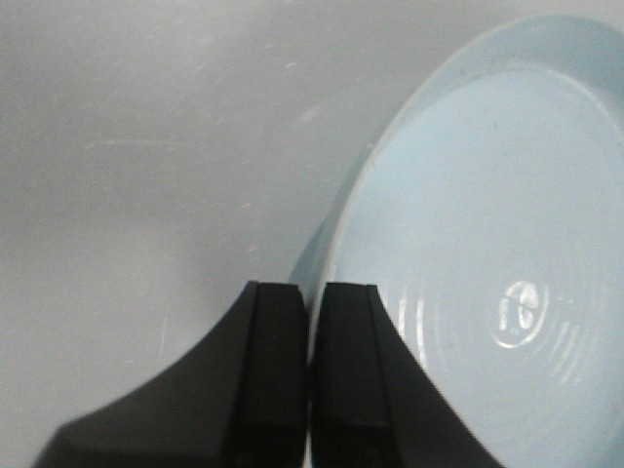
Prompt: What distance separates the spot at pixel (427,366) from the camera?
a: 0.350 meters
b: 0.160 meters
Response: b

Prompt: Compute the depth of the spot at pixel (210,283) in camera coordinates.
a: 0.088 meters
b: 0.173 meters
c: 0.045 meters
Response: b

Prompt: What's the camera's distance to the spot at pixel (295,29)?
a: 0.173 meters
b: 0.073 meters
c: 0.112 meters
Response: a

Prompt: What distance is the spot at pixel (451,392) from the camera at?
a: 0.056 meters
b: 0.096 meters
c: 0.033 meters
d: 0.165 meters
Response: d

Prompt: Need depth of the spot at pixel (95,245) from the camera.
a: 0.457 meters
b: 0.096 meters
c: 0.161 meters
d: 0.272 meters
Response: c

